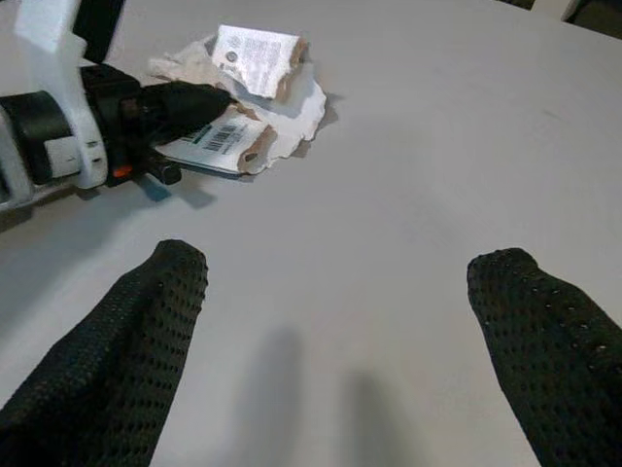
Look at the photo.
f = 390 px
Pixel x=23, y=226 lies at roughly 8.6 in from the camera.
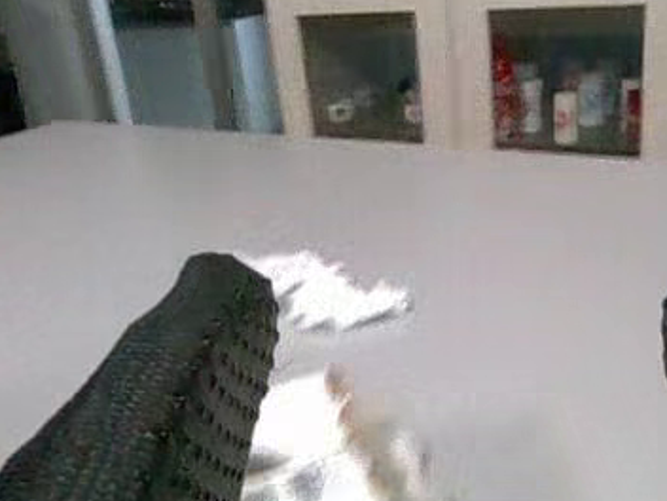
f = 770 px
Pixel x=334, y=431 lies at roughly 13.0 in from the camera.
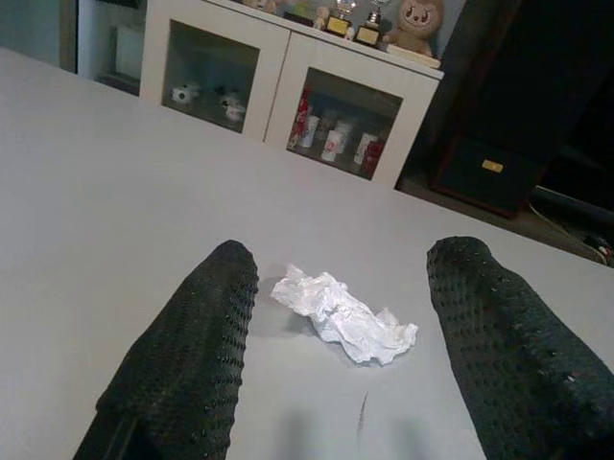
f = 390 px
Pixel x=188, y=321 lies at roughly 2.6 in from the camera.
